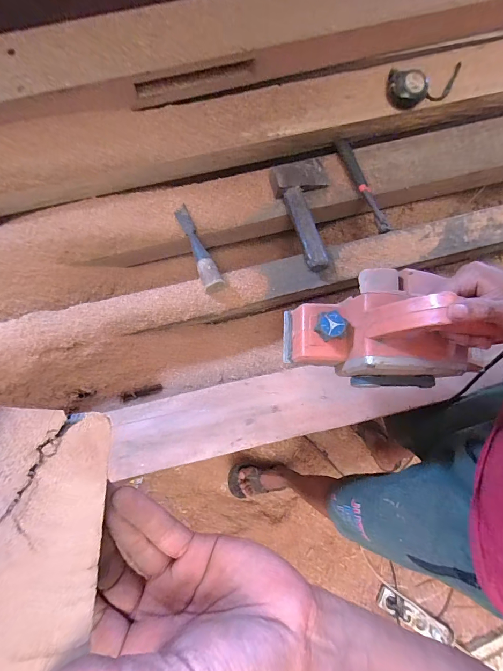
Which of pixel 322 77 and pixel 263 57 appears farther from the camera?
pixel 322 77

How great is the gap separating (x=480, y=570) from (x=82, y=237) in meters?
0.837

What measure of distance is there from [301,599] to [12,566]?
5.63 inches

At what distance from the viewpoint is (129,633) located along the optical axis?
17.9cm

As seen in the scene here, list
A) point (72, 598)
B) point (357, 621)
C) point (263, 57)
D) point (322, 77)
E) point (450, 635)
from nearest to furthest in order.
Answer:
point (72, 598)
point (357, 621)
point (263, 57)
point (322, 77)
point (450, 635)

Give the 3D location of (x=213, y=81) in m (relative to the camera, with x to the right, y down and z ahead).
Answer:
(-0.071, -0.476, 0.610)

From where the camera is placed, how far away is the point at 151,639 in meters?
0.177

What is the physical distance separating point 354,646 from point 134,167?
0.725 meters

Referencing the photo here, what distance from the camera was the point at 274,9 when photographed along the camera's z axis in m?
0.521

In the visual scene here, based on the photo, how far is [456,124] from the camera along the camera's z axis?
2.431ft

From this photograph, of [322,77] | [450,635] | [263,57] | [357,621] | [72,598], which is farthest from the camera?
[450,635]

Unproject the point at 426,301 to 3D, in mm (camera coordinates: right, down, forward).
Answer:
(172, -33, 321)

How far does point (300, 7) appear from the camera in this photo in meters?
0.530

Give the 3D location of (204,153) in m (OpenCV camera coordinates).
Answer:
(-0.091, -0.353, 0.630)

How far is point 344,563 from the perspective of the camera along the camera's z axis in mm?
1162

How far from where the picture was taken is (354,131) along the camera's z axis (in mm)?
673

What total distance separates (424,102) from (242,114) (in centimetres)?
36.3

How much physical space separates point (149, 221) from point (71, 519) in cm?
61.0

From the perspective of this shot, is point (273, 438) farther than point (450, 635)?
No

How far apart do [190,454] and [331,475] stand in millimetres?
831

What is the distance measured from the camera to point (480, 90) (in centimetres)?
66.6

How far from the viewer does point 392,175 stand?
0.695 m

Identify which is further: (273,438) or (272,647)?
(273,438)
